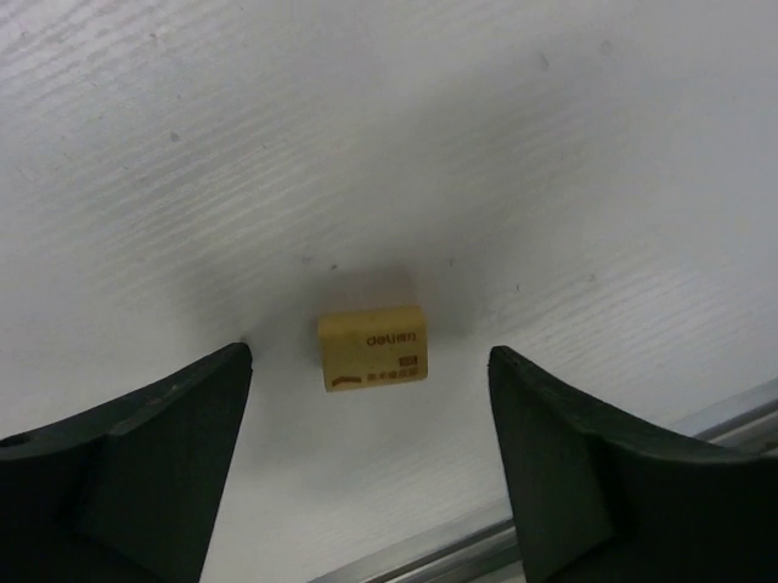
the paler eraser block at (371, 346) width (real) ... 3.1 cm.
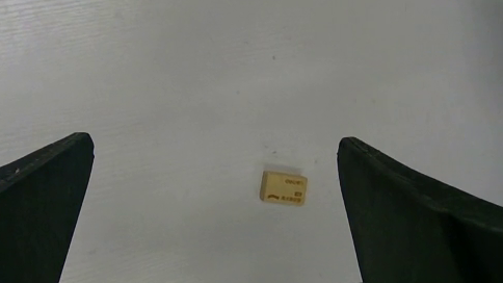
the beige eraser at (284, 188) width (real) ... 2.2 cm.
